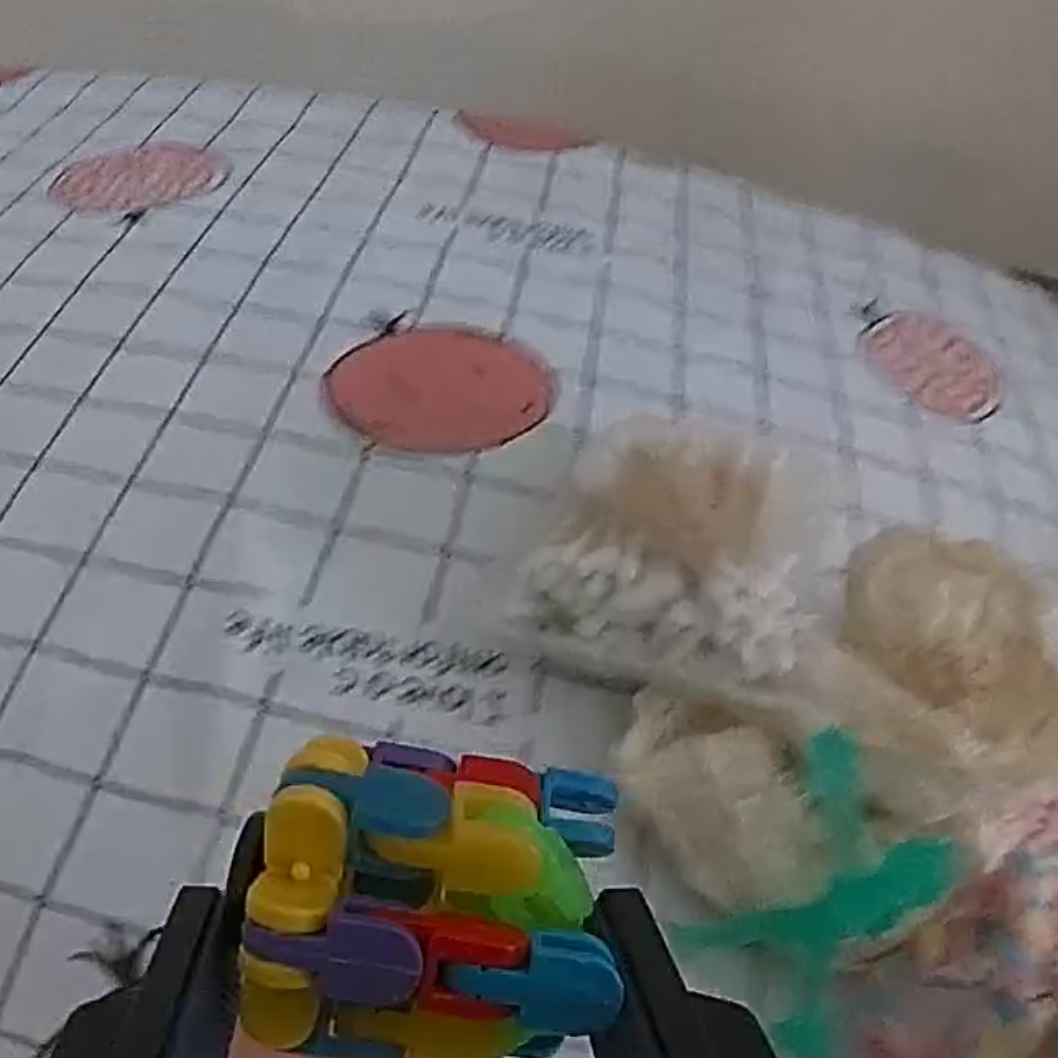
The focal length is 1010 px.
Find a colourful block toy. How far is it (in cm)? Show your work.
Pixel: (419, 933)
Opposite edges: (252, 884), (601, 938)
Size in pixels = √((601 − 252)² + (938 − 884)²) = 353 px
Physical size ≈ 3.7 cm
Depth = focal length × physical size / size in pixels = 1010 × 3.7 / 353 = 10.6 cm
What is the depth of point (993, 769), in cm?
18.5
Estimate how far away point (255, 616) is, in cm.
23.9
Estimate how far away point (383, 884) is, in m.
0.10
